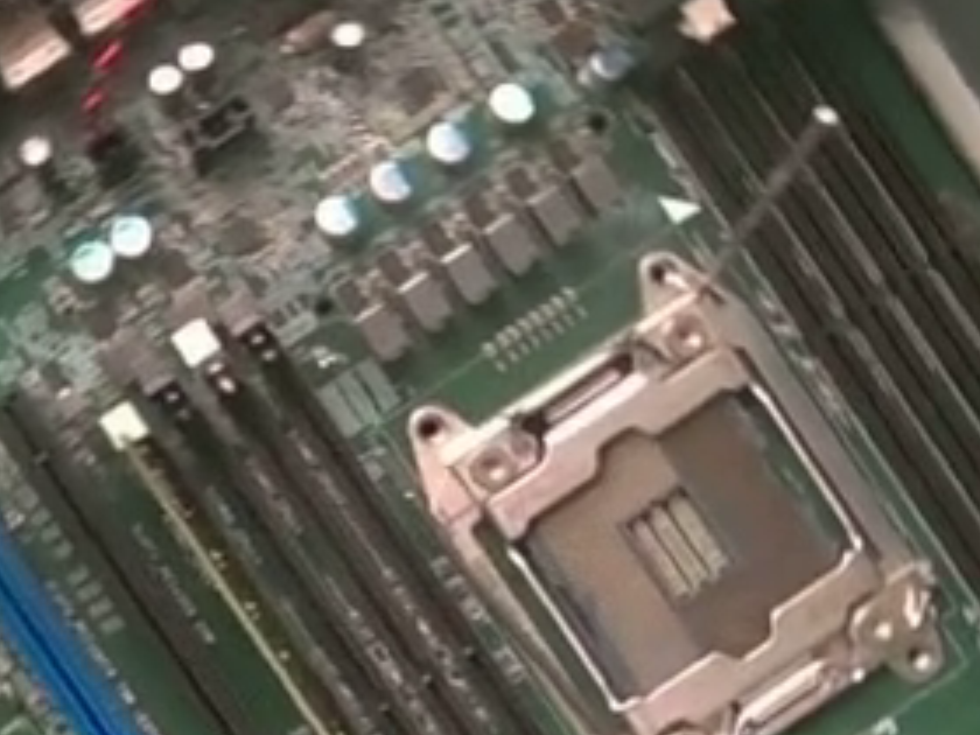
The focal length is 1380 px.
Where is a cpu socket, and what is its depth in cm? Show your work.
Pixel: (680, 533)
Opposite edges: (567, 374), (799, 719)
Size in the image = √((799 - 567)² + (719 - 374)²) = 416 px
Physical size ≈ 8.3 cm
Depth = focal length × physical size / size in the image = 1380 × 8.3 / 416 = 27.5 cm
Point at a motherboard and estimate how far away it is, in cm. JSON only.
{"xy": [470, 404], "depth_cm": 27.9}
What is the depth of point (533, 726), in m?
0.275
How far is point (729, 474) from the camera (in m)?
0.277
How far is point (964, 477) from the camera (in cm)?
27.6
